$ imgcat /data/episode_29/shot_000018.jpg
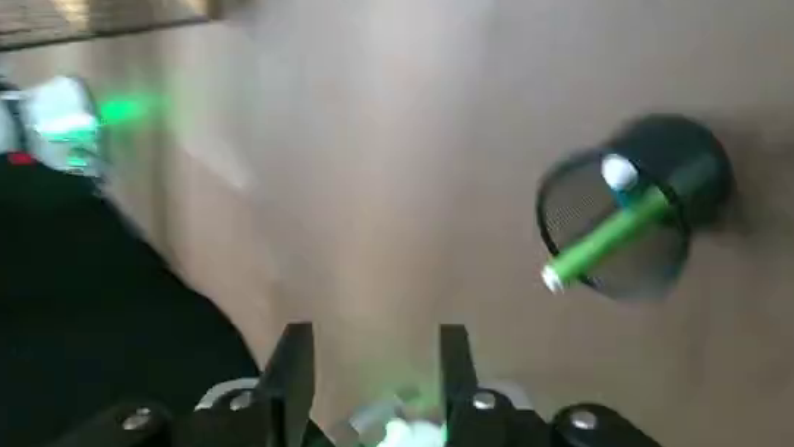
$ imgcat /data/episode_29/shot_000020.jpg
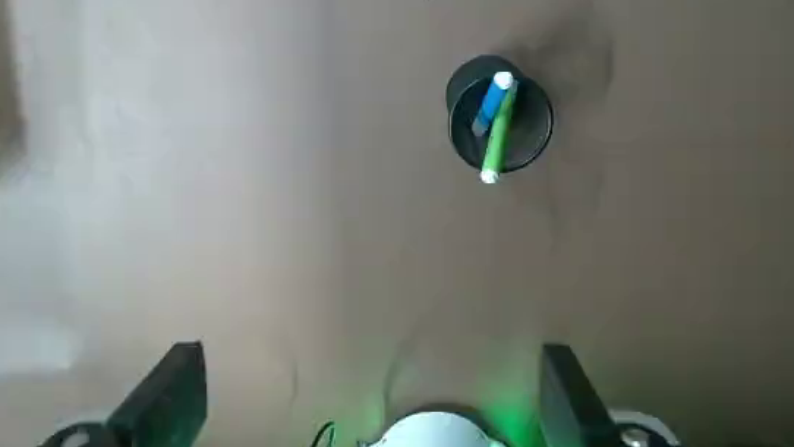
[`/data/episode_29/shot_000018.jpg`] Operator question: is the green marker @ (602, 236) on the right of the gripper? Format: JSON {"estimate": true}
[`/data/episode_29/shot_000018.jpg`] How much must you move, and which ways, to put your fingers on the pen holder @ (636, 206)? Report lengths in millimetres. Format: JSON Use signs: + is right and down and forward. {"right_mm": 130, "down_mm": -8, "forward_mm": 149}
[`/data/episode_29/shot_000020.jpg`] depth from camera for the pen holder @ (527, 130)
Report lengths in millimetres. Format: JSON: {"estimate_mm": 500}
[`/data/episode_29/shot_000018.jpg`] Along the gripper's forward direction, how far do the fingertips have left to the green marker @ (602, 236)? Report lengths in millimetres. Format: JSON {"estimate_mm": 164}
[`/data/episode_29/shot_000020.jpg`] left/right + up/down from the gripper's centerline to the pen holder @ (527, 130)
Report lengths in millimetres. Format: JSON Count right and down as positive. {"right_mm": 113, "down_mm": -31}
